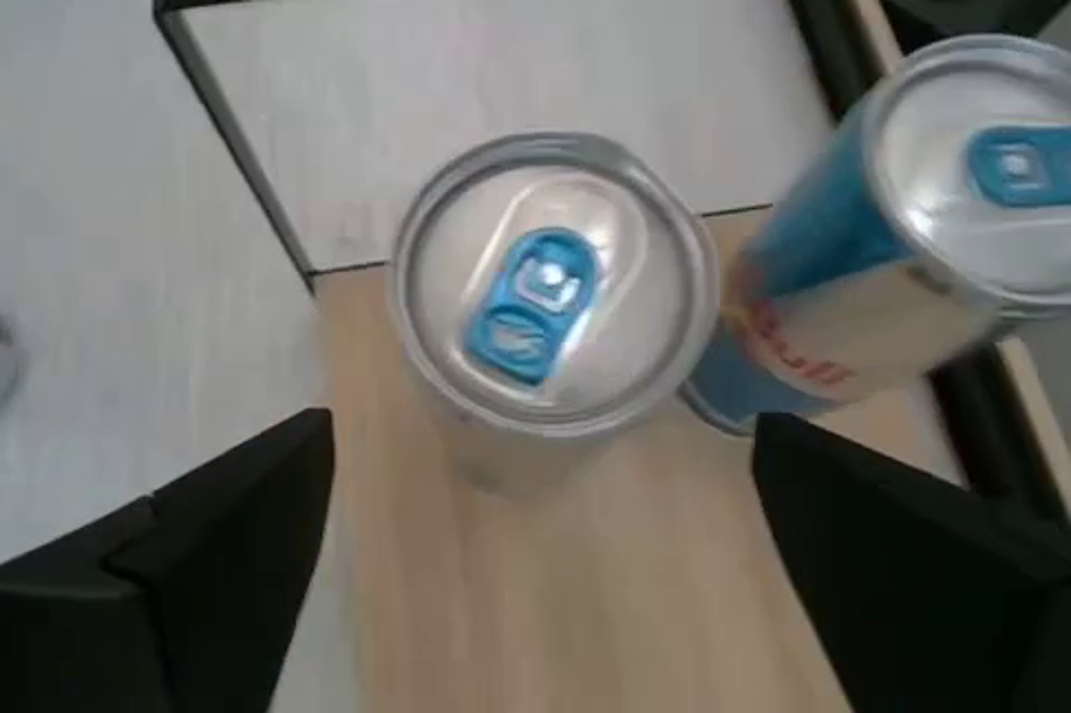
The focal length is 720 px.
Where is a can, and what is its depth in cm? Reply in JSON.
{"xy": [553, 285], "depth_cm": 11.2}
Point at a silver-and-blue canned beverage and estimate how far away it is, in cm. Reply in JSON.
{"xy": [974, 217], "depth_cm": 12.0}
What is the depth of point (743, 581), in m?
0.23
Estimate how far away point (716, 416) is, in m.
0.23
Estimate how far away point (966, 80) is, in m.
0.13
